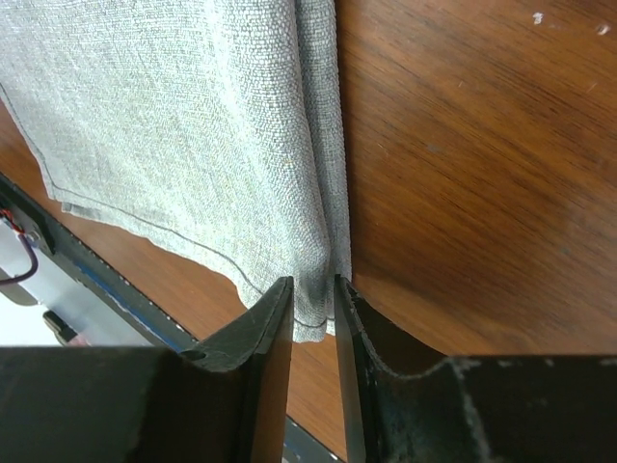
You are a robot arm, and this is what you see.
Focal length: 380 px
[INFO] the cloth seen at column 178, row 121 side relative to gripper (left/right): left
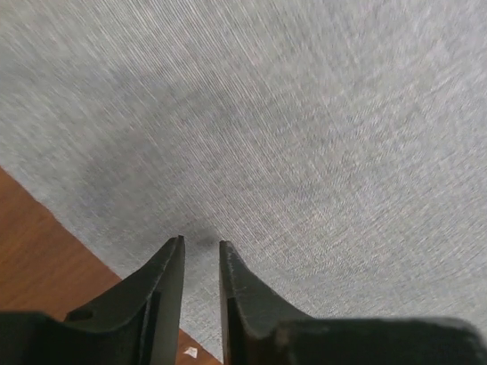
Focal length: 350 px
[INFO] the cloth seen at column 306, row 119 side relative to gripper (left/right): right
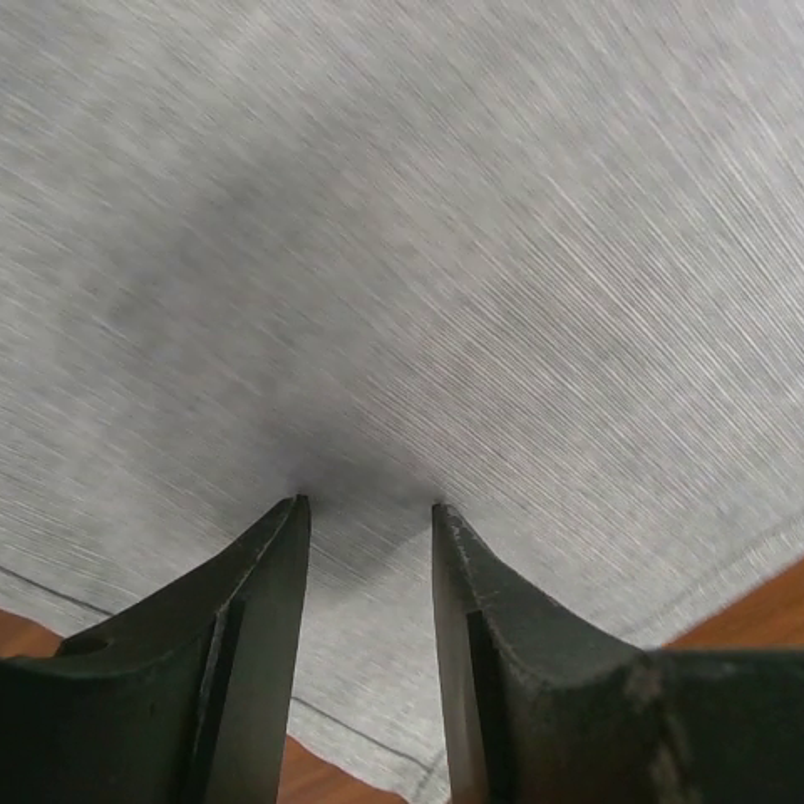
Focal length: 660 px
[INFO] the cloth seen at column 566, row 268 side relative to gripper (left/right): right
